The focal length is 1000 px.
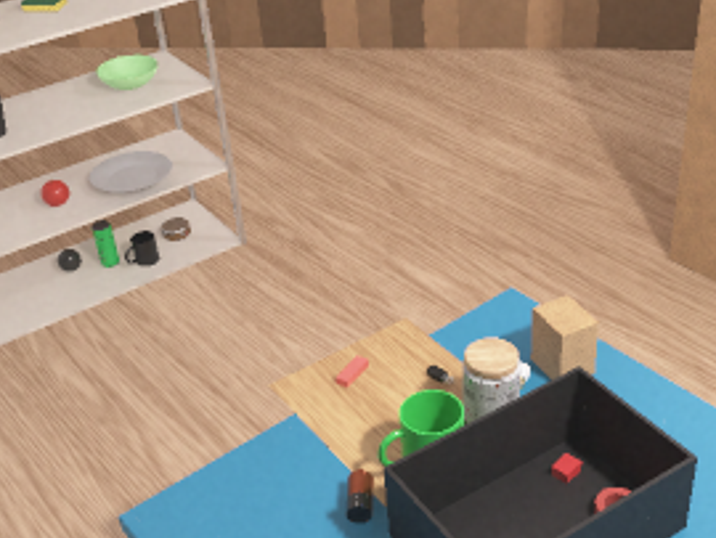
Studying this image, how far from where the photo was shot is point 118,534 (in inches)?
82.87

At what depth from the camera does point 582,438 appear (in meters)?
1.327

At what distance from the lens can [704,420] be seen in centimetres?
135.0

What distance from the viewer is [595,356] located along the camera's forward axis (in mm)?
1425

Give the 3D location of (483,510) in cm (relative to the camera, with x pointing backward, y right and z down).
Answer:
(-124.9, 15.8, 30.2)

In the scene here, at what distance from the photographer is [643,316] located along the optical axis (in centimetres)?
255.5

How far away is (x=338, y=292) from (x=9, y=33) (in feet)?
3.448

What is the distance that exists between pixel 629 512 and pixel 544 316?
36.4 centimetres

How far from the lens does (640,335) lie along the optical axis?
8.189ft

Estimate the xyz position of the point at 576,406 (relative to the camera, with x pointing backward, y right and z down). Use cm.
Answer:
(-131.0, 28.8, 18.2)

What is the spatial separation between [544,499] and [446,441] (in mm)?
165

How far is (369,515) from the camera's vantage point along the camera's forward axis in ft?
4.072

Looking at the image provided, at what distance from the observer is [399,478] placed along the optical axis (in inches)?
45.18

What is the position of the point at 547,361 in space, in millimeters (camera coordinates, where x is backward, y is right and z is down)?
(-1435, 274, 134)

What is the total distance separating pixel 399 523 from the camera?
3.890 ft
